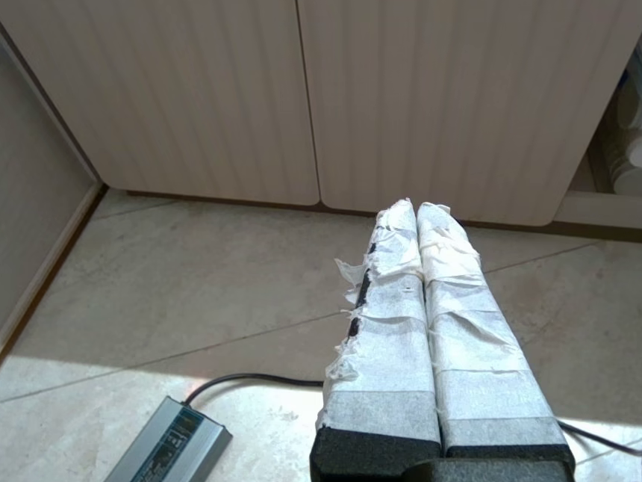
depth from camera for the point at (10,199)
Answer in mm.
843 millimetres
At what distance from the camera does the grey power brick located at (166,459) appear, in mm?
682 millimetres
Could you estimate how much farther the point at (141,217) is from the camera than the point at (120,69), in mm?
262 millimetres
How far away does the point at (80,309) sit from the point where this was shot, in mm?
897 millimetres
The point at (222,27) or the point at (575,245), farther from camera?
The point at (575,245)
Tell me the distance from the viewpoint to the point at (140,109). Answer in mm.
814 millimetres
